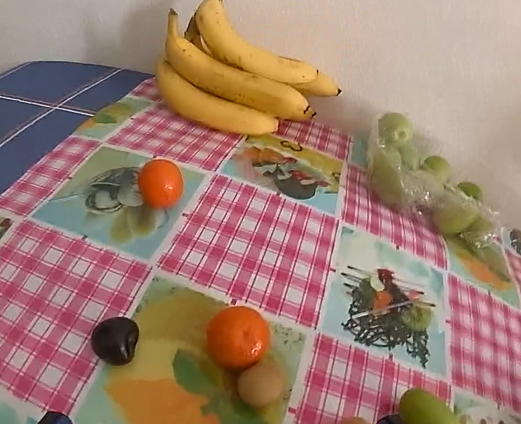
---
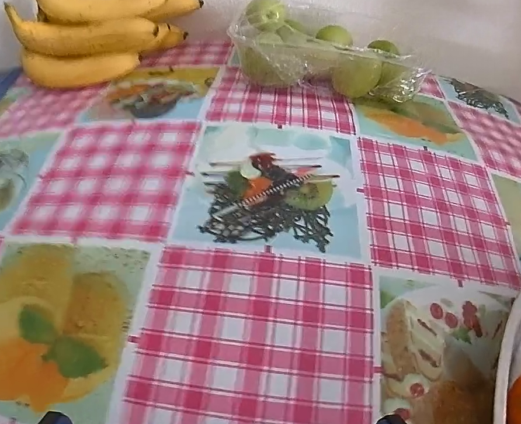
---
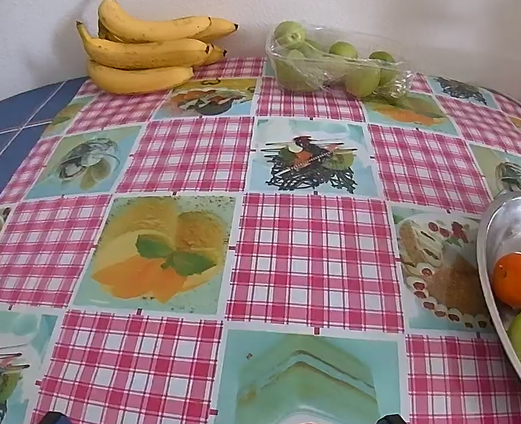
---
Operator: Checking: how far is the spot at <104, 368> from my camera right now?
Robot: About 203 mm.
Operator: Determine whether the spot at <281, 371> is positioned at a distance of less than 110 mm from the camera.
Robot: No
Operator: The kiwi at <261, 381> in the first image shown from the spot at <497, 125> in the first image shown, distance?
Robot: 466 mm or so.
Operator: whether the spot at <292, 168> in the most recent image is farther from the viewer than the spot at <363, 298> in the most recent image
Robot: Yes
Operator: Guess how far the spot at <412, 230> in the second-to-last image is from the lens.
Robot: Close to 226 mm.
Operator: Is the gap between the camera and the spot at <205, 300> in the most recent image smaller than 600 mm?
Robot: Yes
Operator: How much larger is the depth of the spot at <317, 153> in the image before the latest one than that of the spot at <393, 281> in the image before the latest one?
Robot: 71 mm.
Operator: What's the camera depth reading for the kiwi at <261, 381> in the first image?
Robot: 181 mm, roughly.
